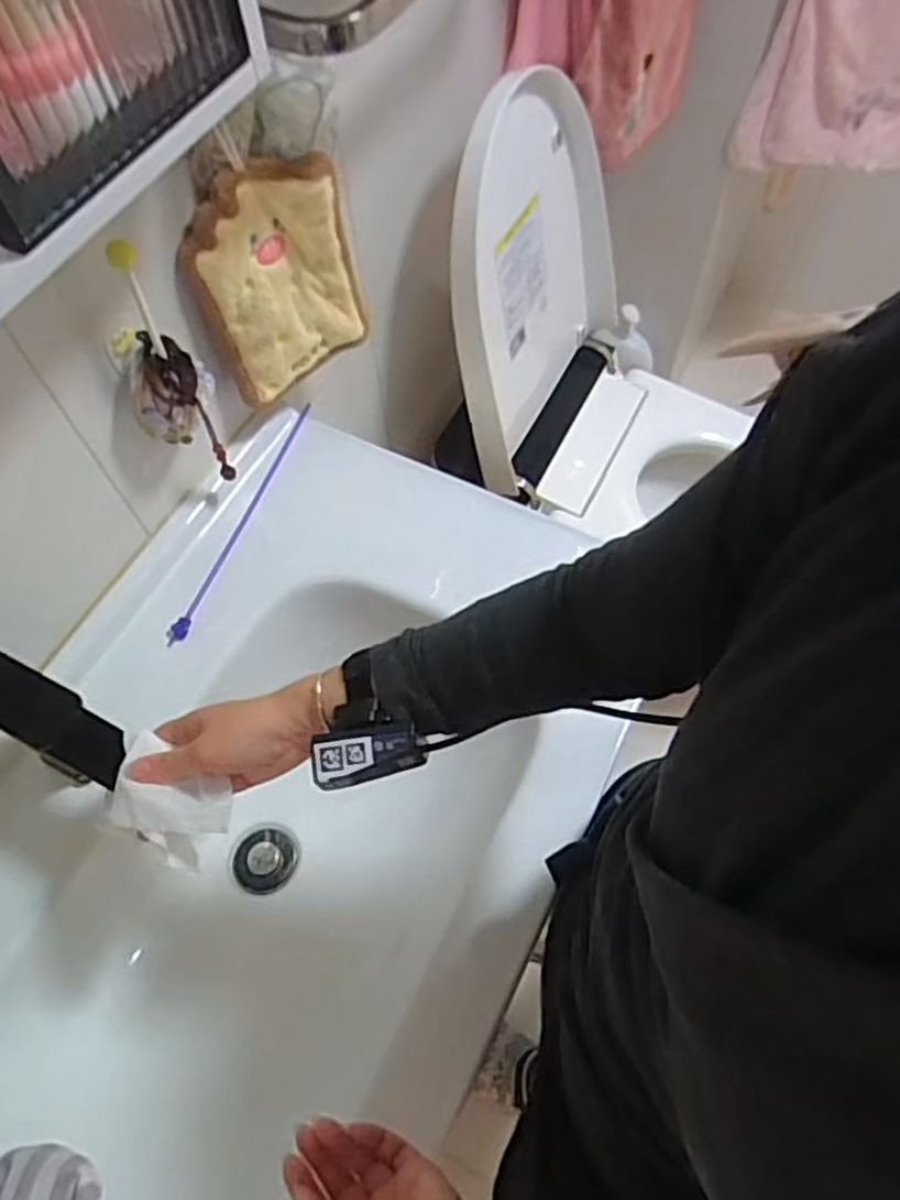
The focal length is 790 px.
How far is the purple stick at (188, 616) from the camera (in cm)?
78.8
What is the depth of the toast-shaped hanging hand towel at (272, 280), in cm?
70.9
